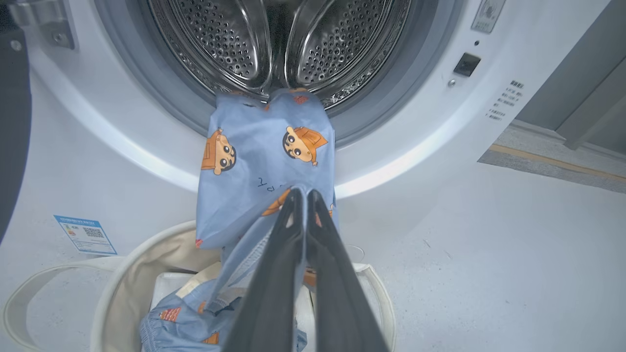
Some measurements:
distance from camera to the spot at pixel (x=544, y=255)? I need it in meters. 0.794 meters
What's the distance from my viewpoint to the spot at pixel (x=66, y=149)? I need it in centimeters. 26.2 centimeters
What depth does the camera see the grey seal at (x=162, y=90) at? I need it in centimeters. 25.1 centimeters
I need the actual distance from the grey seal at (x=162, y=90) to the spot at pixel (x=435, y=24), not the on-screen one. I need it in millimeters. 284 millimeters
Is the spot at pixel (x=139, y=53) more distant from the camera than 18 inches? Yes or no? No
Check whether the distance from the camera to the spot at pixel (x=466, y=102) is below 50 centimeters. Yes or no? Yes
